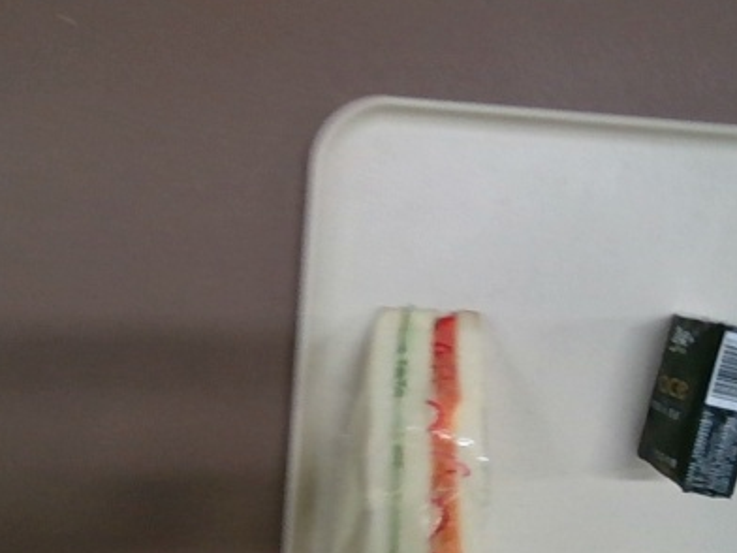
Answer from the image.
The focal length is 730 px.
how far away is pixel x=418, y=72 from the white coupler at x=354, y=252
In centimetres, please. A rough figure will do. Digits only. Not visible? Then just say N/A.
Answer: N/A
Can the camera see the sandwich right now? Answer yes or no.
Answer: yes
